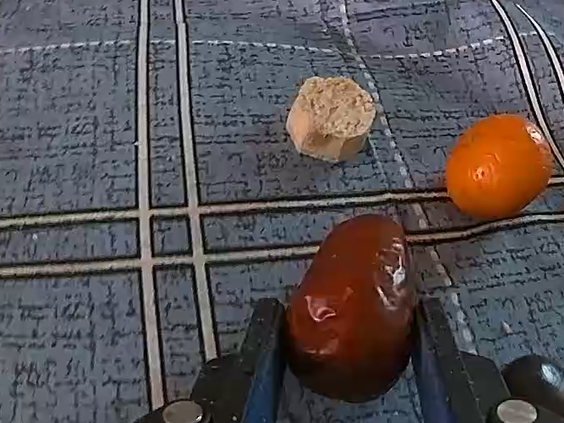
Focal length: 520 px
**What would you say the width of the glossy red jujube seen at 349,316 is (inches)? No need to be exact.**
1 inch

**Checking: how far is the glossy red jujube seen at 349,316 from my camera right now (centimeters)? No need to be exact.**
10 centimeters

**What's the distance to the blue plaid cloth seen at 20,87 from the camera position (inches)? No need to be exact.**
6 inches

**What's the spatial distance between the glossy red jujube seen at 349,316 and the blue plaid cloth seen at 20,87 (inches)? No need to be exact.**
6 inches

